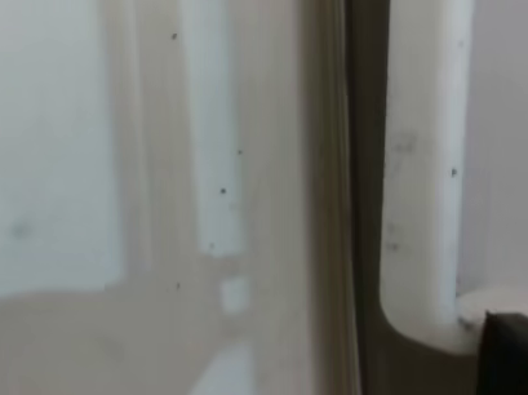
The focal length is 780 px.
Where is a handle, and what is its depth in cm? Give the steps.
Location: (426, 106)
Edge pixels: (386, 101), (466, 101)
Span in the image = 466 − 386 = 80 px
True span ≈ 1.2 cm
Depth = focal length × true span ÷ span in the image = 780 × 1.2 ÷ 80 = 11.7 cm
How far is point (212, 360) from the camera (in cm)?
17.9
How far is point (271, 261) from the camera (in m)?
0.185
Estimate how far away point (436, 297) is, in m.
0.126
